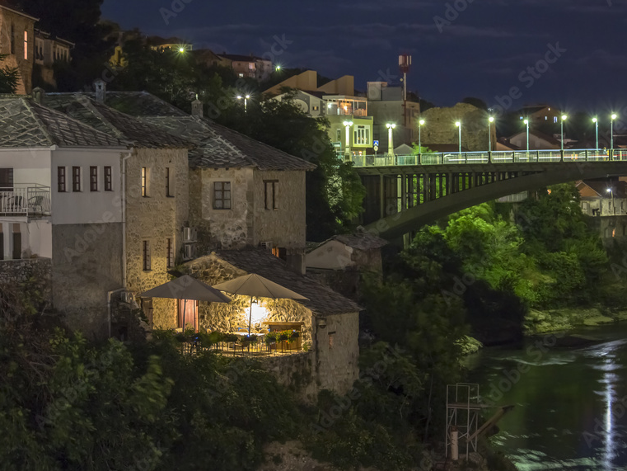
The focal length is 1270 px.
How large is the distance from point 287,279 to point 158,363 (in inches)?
301

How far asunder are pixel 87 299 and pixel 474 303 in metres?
42.3

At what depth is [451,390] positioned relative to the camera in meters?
43.6

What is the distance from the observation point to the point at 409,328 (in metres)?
47.2

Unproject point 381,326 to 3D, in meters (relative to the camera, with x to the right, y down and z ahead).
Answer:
(2.59, 3.43, 48.15)

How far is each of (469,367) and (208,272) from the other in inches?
1013

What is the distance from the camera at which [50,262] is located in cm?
3783

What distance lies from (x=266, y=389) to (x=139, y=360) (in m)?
3.88

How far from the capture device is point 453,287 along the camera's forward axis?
77.6 m

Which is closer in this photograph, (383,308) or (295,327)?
(295,327)

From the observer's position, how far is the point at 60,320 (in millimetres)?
37728

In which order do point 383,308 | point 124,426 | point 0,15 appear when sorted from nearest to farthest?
point 124,426 < point 383,308 < point 0,15

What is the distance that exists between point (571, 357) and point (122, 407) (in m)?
39.1

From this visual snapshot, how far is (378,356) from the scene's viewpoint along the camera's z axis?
137ft

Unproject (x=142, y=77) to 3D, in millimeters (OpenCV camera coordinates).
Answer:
(-8641, -7974, 64317)

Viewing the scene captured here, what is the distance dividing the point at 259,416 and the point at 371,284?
14.6 metres

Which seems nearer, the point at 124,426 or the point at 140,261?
the point at 124,426

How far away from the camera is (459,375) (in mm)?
45018

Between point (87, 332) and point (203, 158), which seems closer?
point (87, 332)

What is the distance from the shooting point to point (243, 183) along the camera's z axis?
153 feet

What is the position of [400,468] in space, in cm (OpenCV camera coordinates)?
(266, 714, 3902)

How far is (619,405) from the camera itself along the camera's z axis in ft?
187

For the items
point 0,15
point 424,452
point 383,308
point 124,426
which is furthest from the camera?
point 0,15
